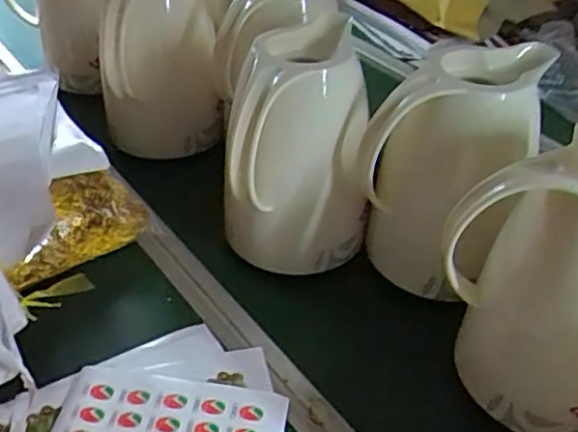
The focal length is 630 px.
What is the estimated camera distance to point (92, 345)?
0.600m

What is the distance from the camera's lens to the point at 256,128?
596 millimetres

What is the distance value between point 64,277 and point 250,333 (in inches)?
8.01

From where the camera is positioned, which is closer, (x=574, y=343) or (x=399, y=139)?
(x=574, y=343)

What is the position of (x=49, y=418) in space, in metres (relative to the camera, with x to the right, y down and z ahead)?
(-0.203, 0.172, 0.543)

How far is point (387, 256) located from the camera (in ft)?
2.172

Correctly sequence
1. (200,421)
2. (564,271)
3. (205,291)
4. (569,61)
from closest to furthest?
(564,271) < (200,421) < (205,291) < (569,61)

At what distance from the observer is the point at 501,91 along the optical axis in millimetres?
553

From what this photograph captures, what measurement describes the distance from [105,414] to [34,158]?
0.859ft

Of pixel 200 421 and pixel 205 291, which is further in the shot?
pixel 205 291

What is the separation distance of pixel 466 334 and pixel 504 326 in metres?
0.037

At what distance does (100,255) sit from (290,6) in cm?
34.6

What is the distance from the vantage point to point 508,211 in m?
0.522

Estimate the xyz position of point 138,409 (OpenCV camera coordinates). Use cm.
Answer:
(-12.8, 16.5, 54.4)

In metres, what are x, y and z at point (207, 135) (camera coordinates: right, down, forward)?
(-0.106, -0.104, 0.825)

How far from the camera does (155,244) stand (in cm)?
70.3

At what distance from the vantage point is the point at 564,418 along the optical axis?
20.08 inches

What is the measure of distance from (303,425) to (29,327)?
266 millimetres

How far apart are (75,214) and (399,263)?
338 millimetres

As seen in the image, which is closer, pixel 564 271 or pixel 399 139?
pixel 564 271

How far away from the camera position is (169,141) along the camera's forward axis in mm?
841

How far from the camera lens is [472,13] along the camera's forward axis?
115.8 cm

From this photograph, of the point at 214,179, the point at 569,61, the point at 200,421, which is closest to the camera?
the point at 200,421
